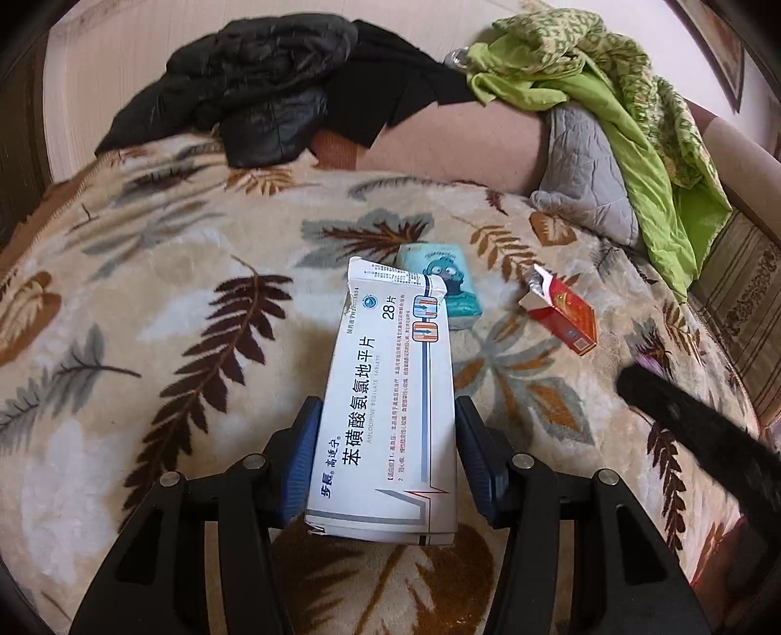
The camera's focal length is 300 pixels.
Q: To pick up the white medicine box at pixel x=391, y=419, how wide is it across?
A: That'd be about 2.0 inches.
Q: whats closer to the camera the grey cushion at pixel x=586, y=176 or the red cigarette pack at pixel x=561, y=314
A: Closer: the red cigarette pack
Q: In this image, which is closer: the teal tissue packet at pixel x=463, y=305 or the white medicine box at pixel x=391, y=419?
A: The white medicine box.
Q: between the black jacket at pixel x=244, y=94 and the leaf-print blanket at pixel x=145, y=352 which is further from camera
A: The black jacket is deeper.
